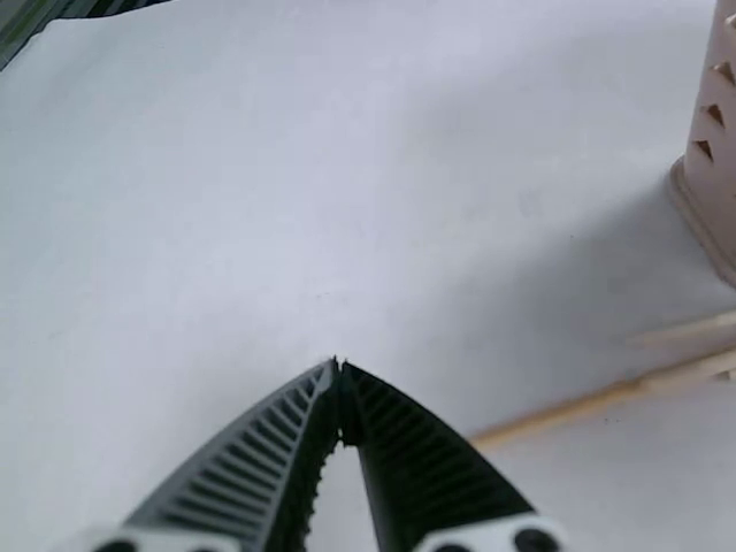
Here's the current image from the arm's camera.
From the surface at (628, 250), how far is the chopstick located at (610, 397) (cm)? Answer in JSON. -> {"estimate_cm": 6.0}
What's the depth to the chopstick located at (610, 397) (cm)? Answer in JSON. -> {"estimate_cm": 17.4}
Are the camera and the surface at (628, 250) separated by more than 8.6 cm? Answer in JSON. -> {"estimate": true}
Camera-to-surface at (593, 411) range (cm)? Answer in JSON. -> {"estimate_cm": 17.4}
